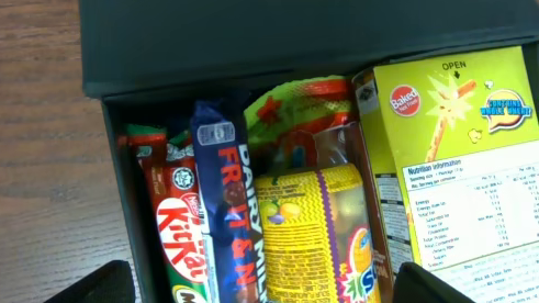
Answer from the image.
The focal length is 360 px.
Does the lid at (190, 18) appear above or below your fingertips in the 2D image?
Above.
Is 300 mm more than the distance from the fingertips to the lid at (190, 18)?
Yes.
